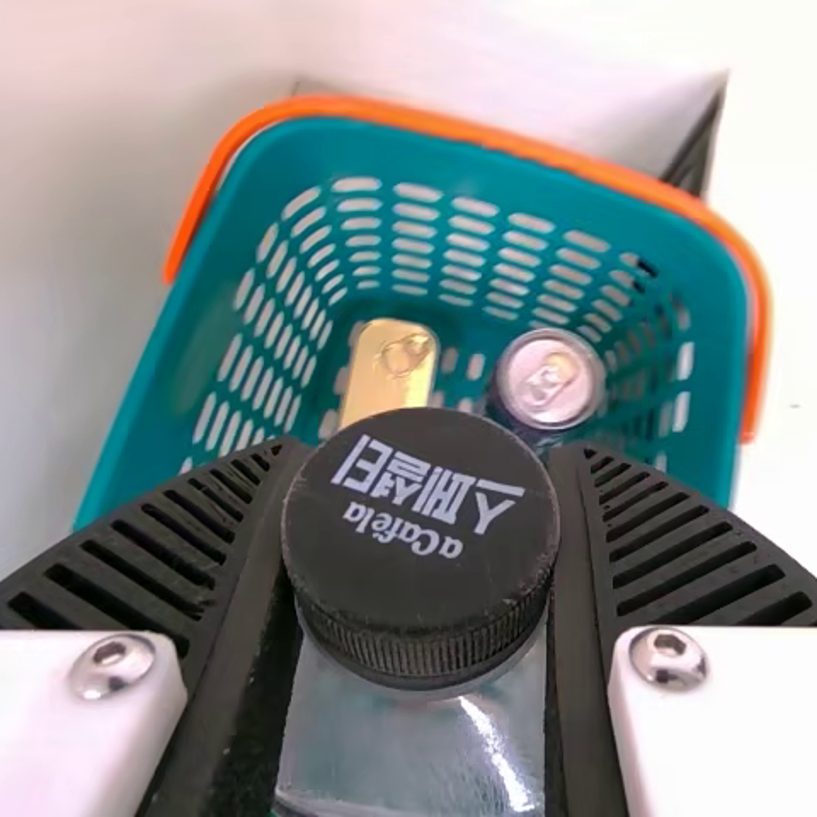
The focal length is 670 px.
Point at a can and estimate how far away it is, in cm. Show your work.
Location: (547, 378)
Edges: (502, 354), (589, 417)
Size in pixels = sqrt((589 - 502)**2 + (417 - 354)**2) = 107 px
Actual size ~ 5.6 cm
Depth = focal length * actual size / size in pixels = 670 * 5.6 / 107 = 35.1 cm
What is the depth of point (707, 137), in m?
0.442
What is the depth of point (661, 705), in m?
0.062
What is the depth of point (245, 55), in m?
0.445
